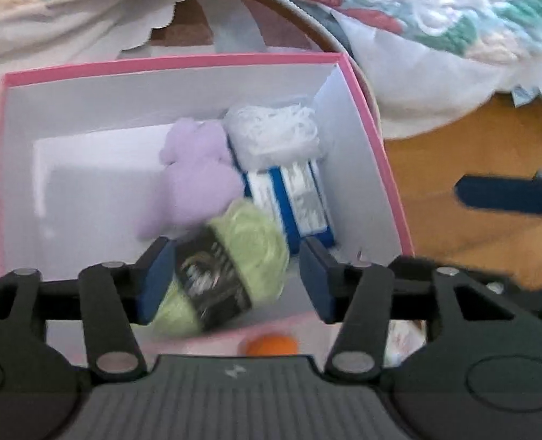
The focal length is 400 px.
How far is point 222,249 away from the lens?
0.281 metres

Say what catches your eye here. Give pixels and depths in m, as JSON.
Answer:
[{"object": "purple plush", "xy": [197, 176], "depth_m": 0.327}, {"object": "green yarn skein", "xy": [245, 251], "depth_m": 0.284}, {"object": "wood floor", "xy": [471, 144], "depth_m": 0.508}, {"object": "white bubble-wrap packet", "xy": [272, 133], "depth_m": 0.351}, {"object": "orange ball", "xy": [272, 345], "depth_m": 0.314}, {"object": "blue-and-white carton", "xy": [293, 197], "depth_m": 0.370}]

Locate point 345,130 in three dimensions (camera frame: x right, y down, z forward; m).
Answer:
(0.066, -0.077, 0.342)

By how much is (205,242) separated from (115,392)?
23.0 cm

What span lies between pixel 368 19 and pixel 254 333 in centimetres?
27.7

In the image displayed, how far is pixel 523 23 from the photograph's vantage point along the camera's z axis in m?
0.260

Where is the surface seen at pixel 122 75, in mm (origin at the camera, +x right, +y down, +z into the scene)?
(-110, -106, 269)

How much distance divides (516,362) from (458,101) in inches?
14.98

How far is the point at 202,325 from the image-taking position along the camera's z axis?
10.83 inches

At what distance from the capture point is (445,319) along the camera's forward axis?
0.076m

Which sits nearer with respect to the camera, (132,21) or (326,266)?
(326,266)

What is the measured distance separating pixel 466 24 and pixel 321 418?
1.076 feet

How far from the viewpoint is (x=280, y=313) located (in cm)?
34.6

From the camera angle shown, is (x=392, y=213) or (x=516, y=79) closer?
(x=392, y=213)

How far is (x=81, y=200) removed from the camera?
32.4 centimetres

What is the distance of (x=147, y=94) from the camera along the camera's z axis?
1.003ft

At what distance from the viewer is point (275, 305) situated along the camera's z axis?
1.128 feet

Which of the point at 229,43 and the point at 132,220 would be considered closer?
the point at 132,220
